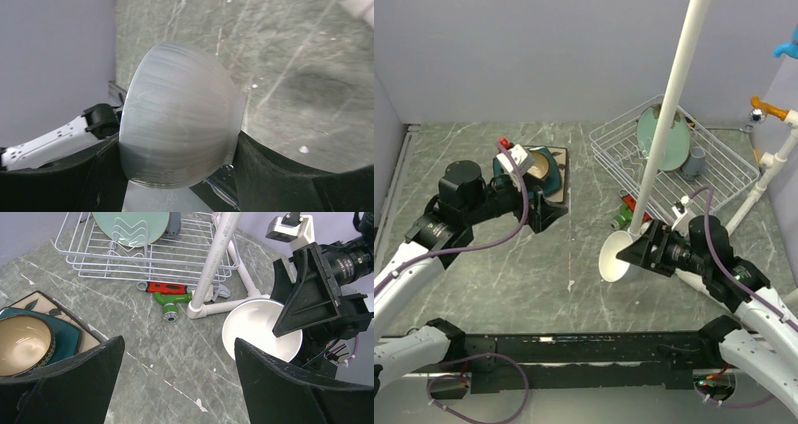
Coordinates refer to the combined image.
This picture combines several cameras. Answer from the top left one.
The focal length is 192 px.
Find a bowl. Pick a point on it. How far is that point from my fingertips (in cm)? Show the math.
Where the fingertips would meet: at (183, 129), depth ≈ 14.9 cm
Bowl: at (176, 127), depth ≈ 10.4 cm
Ahead = object depth - fingertip depth = 10.4 - 14.9 = -4.5 cm
Right of the fingertips ≈ -0.2 cm
Down from the fingertips ≈ -0.6 cm
Total distance = √(ahead² + right² + down²) = √((-4.5)² + (-0.2)² + (-0.6)²) = 4.5 cm
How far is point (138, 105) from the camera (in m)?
0.104
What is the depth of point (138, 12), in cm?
53.7
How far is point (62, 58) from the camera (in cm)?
66.4
